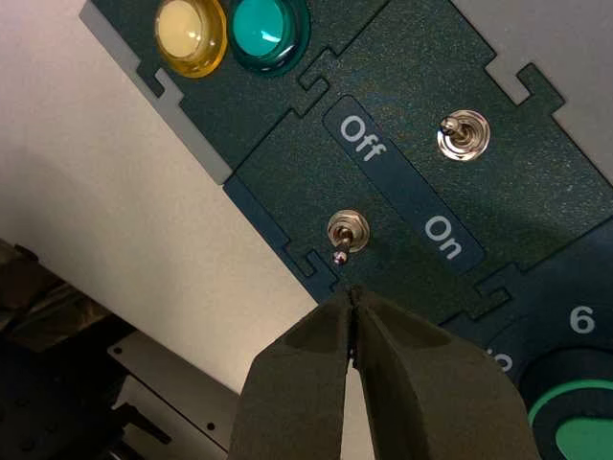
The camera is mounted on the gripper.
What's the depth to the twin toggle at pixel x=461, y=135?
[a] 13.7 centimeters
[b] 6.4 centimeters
a

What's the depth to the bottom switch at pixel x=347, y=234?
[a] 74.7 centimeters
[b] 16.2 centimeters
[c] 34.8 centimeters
b

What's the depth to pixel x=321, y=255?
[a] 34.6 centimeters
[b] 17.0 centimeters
b

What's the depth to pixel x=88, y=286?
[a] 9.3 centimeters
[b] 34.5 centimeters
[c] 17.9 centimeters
b

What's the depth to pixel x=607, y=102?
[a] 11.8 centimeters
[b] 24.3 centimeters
a

